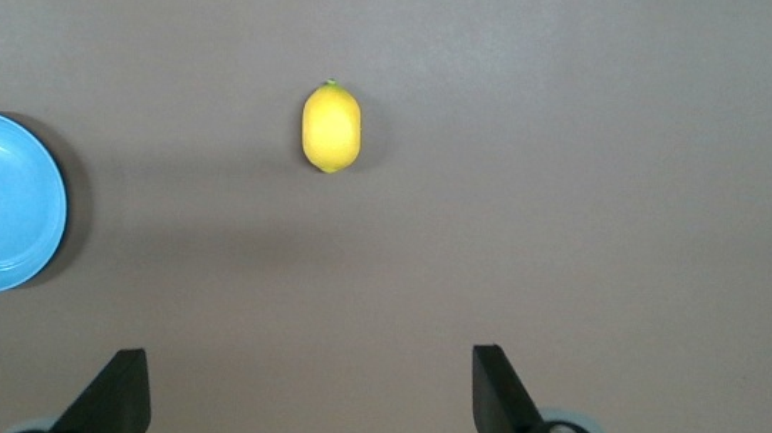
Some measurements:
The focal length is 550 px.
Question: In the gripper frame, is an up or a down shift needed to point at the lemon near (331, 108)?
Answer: up

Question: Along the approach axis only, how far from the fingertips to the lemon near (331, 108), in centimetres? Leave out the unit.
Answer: 38.5

